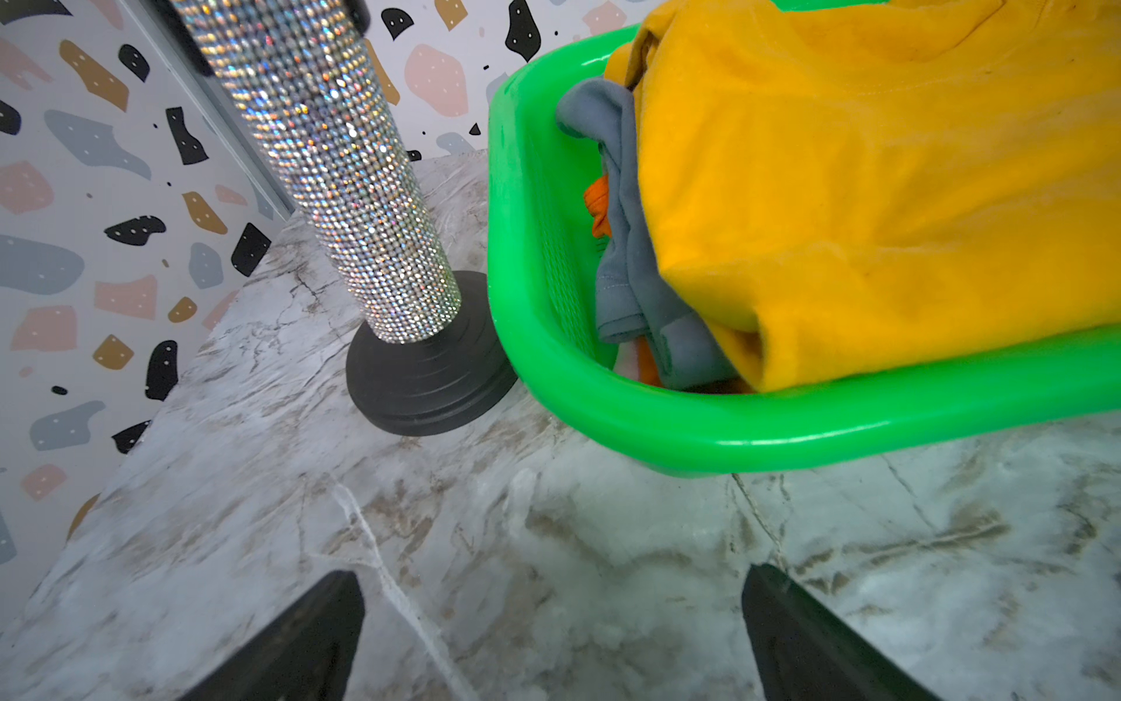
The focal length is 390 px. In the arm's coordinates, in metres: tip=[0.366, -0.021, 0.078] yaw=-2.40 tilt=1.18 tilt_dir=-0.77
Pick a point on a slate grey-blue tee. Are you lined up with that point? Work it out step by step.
Slate grey-blue tee: at (631, 267)
Going straight down, the gripper lands at: (581, 631)
Offset right in the picture ≈ 0.034 m
Offset up in the picture ≈ 0.118 m
Picture right, in the arm's axes = (cos(yaw), sin(yaw)) = (cos(-2.40), sin(-2.40)) = (-0.737, -0.675)
Picture up, in the arm's axes = (-sin(yaw), cos(yaw)) = (0.675, -0.737)
Move = offset right · picture right + offset up · picture up = 0.034 · (-0.737, -0.675) + 0.118 · (0.675, -0.737) = (0.055, -0.110) m
Target = tip + move = (0.366, -0.021) + (0.055, -0.110) = (0.421, -0.131) m
Length of the move = √(0.055² + (-0.110)²) = 0.123 m
Lined up (within 0.02 m)? 0.123 ≥ 0.02, so no
